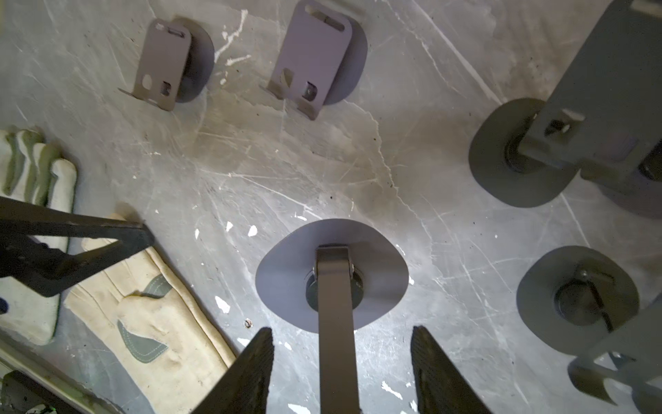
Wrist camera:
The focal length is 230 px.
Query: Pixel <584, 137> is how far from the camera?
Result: About 135 millimeters.
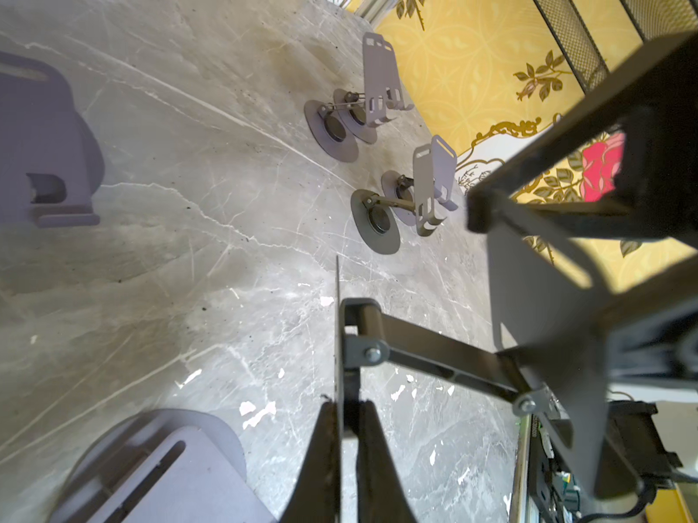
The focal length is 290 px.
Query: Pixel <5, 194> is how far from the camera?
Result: About 123 millimeters.
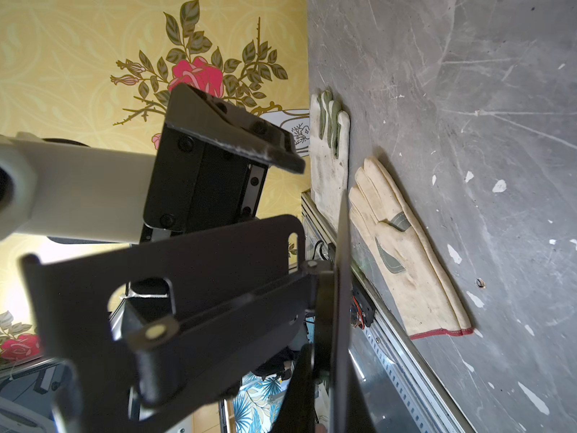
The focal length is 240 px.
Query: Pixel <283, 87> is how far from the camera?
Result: About 607 millimeters.
